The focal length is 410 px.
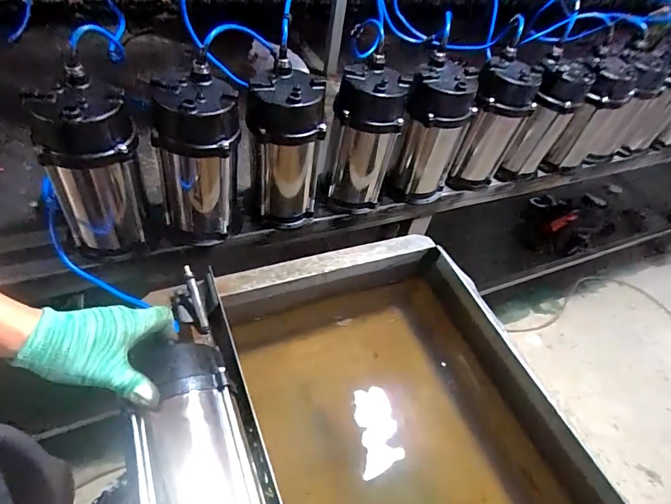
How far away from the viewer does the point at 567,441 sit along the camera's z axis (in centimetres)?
60.2

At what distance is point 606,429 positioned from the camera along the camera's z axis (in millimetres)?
1361

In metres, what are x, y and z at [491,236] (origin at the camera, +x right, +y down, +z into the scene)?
(0.769, -0.076, 2.045)

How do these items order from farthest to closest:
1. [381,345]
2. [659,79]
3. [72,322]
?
[659,79] > [381,345] > [72,322]

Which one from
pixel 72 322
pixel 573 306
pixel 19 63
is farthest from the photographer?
pixel 573 306

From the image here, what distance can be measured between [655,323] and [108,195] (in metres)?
2.013

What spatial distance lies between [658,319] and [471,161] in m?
1.430

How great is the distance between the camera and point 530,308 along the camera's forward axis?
1705 mm

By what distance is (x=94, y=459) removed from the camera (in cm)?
111.8

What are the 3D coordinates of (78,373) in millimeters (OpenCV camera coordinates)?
(-240, 114, 381)

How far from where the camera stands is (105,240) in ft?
2.155

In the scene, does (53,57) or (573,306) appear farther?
(573,306)

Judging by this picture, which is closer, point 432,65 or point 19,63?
point 432,65

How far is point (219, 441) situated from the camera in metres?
0.421

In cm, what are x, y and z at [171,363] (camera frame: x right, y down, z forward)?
(-17.9, 12.1, 44.5)

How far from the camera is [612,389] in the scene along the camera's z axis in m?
1.444

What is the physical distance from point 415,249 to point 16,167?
2.508ft

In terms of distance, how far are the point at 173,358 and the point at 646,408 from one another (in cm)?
160.8

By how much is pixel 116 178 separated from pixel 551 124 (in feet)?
2.687

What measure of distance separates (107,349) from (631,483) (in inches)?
61.56

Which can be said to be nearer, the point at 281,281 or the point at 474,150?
the point at 281,281

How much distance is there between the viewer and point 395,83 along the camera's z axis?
667 mm

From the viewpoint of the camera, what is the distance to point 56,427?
1012 mm
